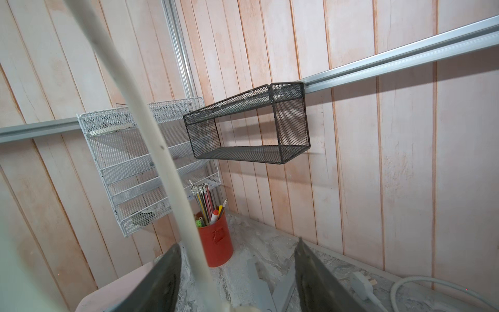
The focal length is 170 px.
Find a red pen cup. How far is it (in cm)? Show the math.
Location: (214, 234)
Endpoints: (212, 224), (222, 263)
Apparent size = sqrt((222 - 212)**2 + (263 - 224)**2) = 40 px
Physical size ~ 11.0 cm
Distance = focal length * physical size / apparent size = 170 * 11.0 / 40 = 46.8 cm
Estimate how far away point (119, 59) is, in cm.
6.7
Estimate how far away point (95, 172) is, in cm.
50.8
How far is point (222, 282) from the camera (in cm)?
41.7
